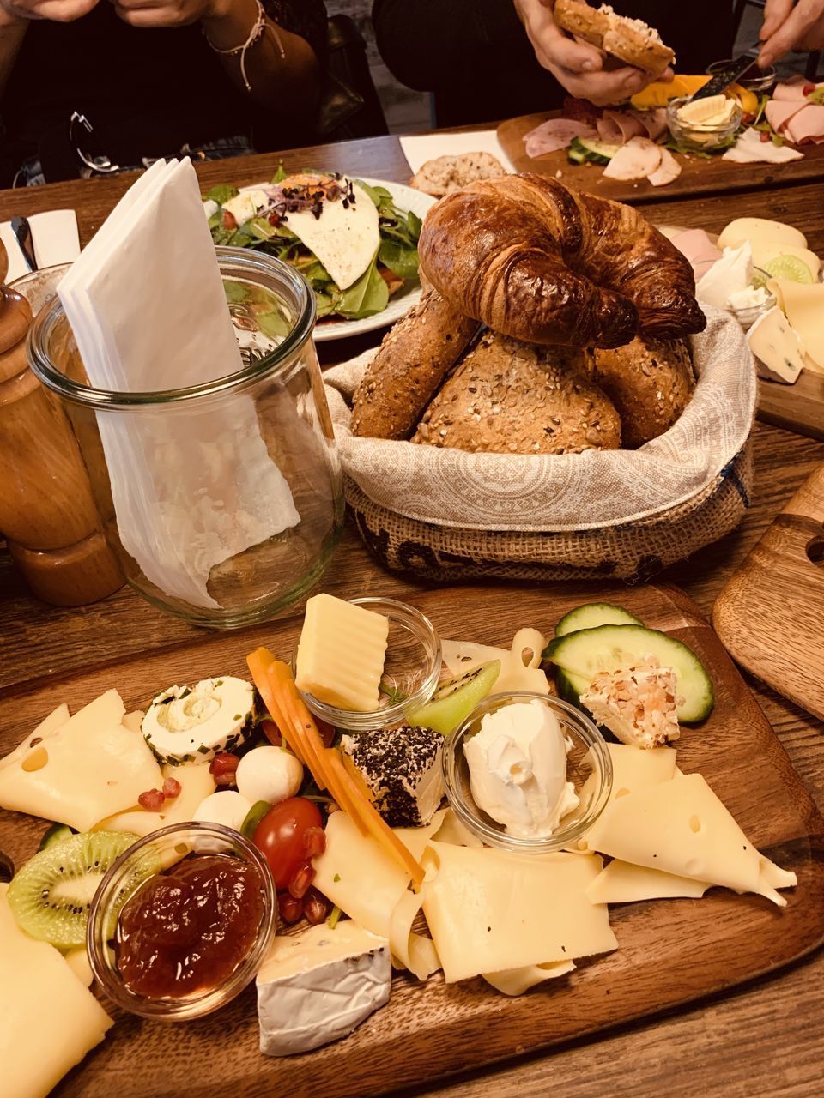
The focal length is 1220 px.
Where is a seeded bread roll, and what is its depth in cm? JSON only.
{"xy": [520, 402], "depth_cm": 50.9}
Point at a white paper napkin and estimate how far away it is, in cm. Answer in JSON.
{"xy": [166, 347], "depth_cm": 44.4}
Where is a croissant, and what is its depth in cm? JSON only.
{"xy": [556, 265], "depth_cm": 49.1}
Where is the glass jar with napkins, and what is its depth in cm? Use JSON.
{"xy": [196, 407], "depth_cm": 43.2}
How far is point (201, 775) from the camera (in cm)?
46.2
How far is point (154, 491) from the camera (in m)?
0.45
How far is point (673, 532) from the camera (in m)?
0.51
